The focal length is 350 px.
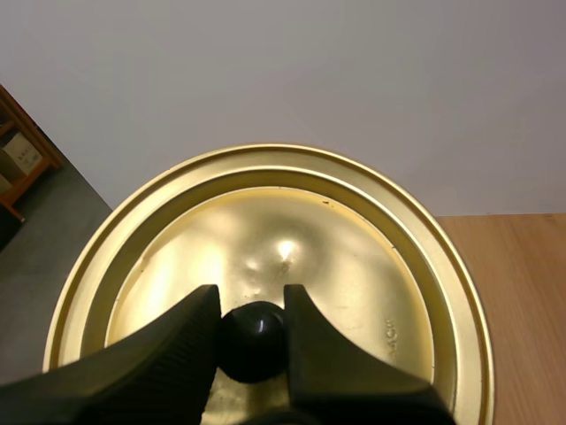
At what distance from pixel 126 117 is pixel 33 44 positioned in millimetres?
112

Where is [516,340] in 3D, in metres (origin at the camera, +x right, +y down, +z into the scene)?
(0.242, 0.137, 0.361)

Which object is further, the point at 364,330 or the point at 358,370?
the point at 364,330

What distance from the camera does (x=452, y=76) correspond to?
34.6 cm

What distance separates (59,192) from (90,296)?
2441 millimetres

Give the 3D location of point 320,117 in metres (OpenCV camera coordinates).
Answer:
(0.036, -0.109, 0.398)

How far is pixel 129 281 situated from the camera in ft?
0.502

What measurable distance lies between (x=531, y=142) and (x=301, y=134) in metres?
0.266

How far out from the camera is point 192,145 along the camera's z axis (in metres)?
0.453

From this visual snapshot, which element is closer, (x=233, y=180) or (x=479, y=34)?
(x=233, y=180)

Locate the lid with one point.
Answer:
(354,257)

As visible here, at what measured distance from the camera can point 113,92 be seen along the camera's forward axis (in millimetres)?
403

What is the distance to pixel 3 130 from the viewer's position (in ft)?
6.589

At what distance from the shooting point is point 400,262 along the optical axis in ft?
0.488

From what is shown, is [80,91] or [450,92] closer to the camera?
[450,92]

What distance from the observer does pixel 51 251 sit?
178.0 cm

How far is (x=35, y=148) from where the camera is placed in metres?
2.207

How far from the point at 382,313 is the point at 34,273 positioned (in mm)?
2043
